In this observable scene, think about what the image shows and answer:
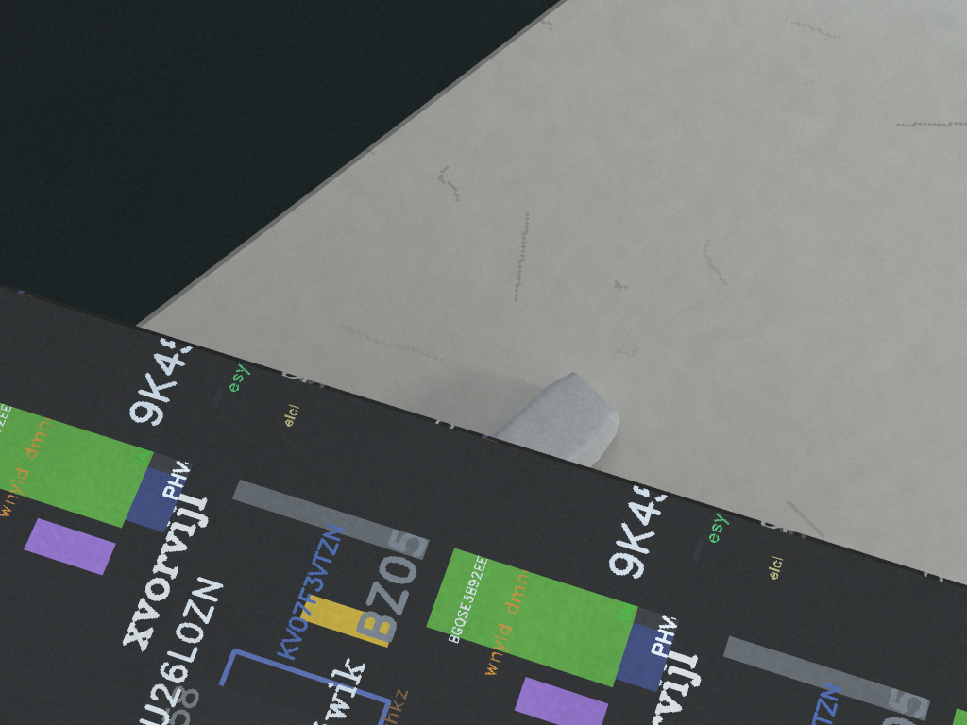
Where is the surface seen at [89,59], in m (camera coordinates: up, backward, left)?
(0.108, -0.780, 0.140)

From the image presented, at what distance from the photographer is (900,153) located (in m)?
0.462

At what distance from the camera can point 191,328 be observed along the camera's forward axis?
1.455 ft

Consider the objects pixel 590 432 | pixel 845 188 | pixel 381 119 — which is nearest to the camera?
pixel 590 432

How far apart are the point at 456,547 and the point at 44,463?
49mm

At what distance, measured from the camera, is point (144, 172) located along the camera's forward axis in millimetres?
867

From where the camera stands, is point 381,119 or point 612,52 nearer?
point 612,52

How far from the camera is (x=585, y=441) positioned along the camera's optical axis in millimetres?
419

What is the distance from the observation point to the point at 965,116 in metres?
0.466

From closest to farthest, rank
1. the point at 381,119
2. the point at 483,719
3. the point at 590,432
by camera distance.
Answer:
the point at 483,719 < the point at 590,432 < the point at 381,119

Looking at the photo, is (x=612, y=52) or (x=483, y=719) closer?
(x=483, y=719)

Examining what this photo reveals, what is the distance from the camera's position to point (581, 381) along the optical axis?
0.425 metres

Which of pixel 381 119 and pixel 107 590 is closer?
pixel 107 590

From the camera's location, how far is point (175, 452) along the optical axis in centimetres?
25.5

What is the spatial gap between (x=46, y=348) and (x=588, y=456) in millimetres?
179

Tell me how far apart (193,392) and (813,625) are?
0.077 metres

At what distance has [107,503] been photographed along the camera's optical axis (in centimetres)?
25.2

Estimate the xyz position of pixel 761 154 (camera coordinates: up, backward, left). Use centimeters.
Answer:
(4.4, -46.1, -5.9)

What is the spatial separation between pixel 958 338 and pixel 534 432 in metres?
0.092

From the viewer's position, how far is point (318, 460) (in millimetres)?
255

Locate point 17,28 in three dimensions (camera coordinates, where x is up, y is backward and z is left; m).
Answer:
(0.112, -0.735, 0.156)

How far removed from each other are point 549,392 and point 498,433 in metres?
0.013

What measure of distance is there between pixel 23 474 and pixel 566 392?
18.4 cm
